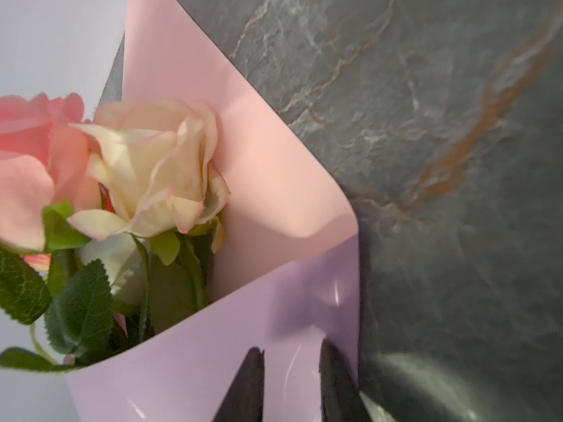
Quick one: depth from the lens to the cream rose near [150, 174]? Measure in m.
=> 0.11 m
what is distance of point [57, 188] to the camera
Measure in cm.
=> 10 cm
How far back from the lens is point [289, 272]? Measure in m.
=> 0.10 m
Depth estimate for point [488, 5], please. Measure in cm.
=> 5 cm
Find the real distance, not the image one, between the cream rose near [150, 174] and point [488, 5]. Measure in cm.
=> 11 cm
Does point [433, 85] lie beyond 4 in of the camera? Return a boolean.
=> False
